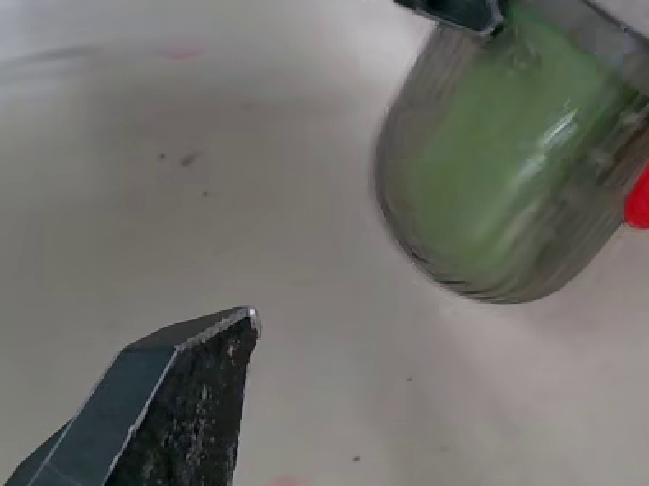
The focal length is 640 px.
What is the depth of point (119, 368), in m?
0.071
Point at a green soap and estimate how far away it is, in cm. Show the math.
Position in the image: (534, 100)
Edges: (435, 263), (577, 48)
Size in pixels = sqrt((577 - 435)^2 + (263 - 48)^2) = 258 px
Actual size ≈ 5.6 cm
Distance from the camera = focal length * actual size / size in pixels = 640 * 5.6 / 258 = 13.9 cm
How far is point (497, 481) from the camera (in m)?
0.154
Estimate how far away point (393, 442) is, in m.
0.160
